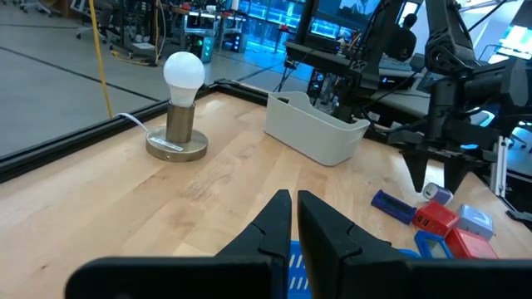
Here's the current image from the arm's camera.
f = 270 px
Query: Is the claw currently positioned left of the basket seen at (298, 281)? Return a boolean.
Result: true
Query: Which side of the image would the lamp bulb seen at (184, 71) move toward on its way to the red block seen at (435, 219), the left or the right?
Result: right
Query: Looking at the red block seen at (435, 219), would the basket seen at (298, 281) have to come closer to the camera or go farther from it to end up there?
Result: farther
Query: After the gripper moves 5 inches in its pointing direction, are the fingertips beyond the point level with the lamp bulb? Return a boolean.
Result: false
